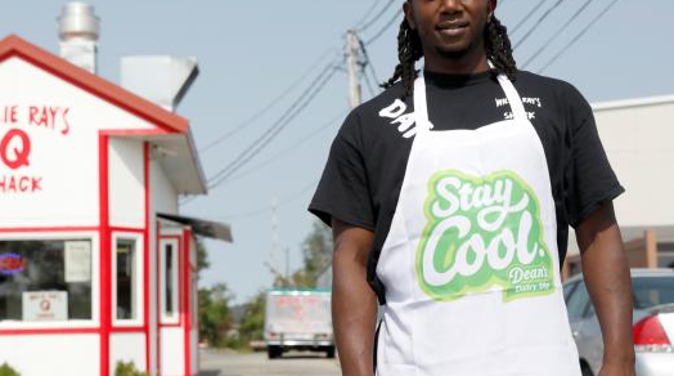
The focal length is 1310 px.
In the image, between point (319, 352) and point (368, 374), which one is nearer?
point (368, 374)

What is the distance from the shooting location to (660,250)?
4175cm

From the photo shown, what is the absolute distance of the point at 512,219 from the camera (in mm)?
2951

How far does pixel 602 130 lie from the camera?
46.4 metres

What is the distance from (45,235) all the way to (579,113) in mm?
16879

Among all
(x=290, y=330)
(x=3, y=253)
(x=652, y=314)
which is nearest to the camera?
(x=652, y=314)

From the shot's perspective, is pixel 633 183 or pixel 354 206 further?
pixel 633 183

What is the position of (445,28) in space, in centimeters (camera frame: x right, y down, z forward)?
(26, -38, 318)

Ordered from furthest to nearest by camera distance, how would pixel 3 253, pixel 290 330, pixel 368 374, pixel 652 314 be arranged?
pixel 290 330 > pixel 3 253 > pixel 652 314 > pixel 368 374

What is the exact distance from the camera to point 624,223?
46.3 meters

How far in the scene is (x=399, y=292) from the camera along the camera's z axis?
9.87 ft

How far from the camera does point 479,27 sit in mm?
3199

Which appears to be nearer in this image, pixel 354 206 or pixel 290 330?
pixel 354 206

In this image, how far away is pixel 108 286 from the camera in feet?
63.7

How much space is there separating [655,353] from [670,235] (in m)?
35.2

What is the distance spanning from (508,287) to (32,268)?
56.9 ft

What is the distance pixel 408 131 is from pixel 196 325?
73.0 feet

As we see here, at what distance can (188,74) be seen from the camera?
2626 cm

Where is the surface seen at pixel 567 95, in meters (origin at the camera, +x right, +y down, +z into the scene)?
(0.57, -0.23, 3.23)

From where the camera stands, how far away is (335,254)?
314cm

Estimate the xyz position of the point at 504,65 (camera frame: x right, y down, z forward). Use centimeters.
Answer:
(42, -30, 327)

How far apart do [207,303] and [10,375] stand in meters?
44.2

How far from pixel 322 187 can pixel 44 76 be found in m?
17.3
